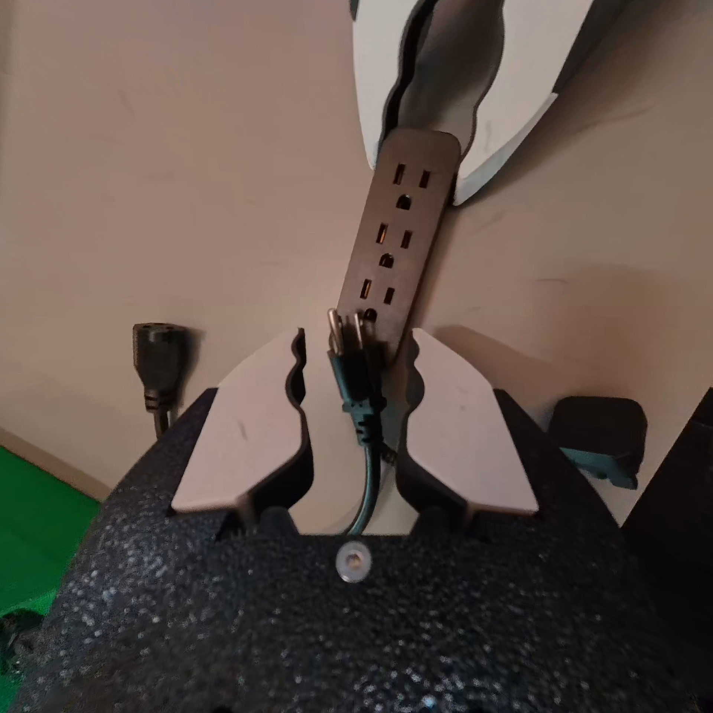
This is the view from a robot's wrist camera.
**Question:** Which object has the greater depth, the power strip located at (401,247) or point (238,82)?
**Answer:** point (238,82)

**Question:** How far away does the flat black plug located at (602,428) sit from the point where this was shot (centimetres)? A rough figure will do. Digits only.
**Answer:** 13

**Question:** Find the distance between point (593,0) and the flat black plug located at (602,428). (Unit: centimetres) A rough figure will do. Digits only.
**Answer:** 15

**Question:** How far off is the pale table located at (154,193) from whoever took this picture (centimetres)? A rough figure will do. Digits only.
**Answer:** 21

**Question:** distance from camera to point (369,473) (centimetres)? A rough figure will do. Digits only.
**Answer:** 17

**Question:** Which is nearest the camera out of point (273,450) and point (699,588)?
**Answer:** point (273,450)

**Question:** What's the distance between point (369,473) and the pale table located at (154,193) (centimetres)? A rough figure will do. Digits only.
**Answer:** 24

